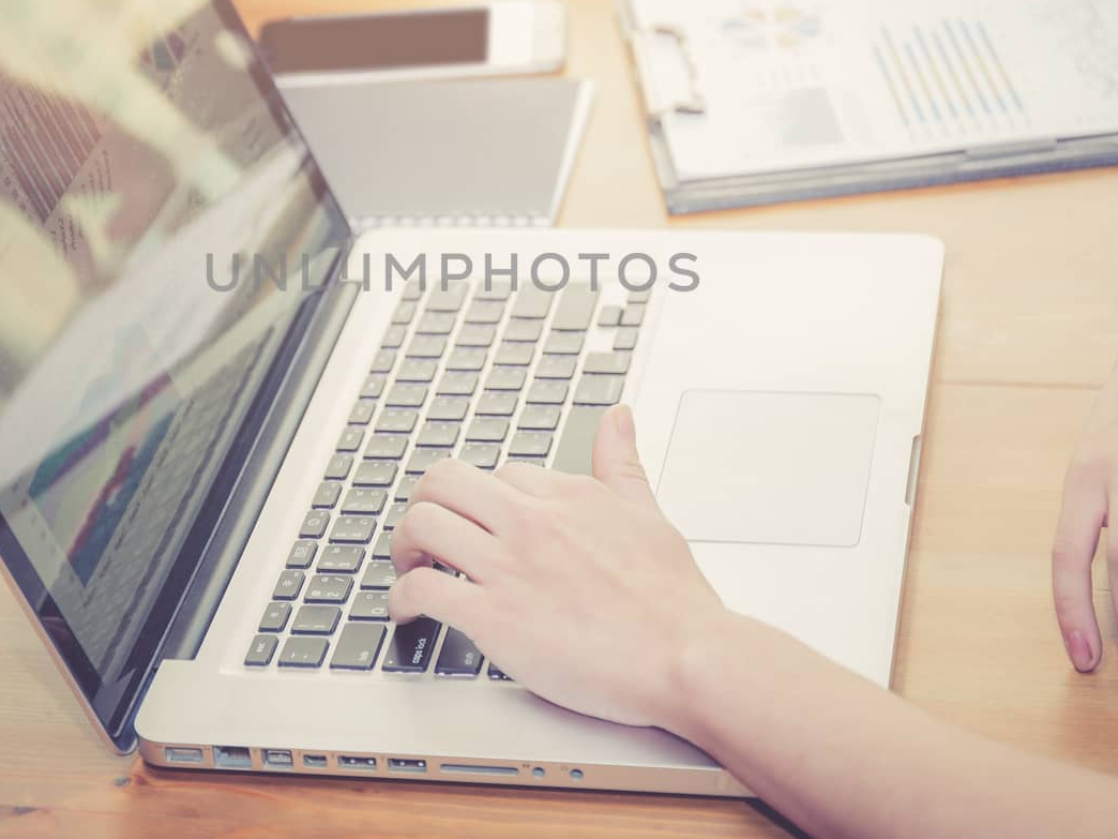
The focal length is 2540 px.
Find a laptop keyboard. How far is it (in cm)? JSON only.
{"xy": [422, 423], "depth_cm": 101.1}
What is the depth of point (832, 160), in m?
1.128
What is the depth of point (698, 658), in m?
0.878
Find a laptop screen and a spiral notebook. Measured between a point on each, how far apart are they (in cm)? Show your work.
Laptop screen: pixel (65, 219), depth ≈ 93.6 cm
Spiral notebook: pixel (444, 149), depth ≈ 118.9 cm
Offset across the image ≈ 14.4 cm
Depth offset = 118.9 - 93.6 = 25.3 cm
Distance = √(offset across the image² + depth offset²) = √(14.4² + 25.3²) = 29.1 cm
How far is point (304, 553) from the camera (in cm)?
95.8
